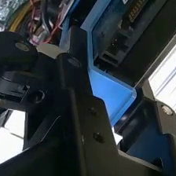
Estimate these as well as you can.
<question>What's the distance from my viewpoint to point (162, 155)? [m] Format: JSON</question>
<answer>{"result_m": 0.098}</answer>
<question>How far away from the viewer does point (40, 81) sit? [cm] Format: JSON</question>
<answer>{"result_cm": 10.7}</answer>
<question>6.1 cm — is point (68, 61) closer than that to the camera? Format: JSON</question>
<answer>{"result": false}</answer>
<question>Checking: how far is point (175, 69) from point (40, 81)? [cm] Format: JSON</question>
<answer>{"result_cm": 34.9}</answer>
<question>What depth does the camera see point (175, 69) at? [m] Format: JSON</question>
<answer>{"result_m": 0.427}</answer>
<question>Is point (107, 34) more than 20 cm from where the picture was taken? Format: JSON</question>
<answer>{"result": false}</answer>
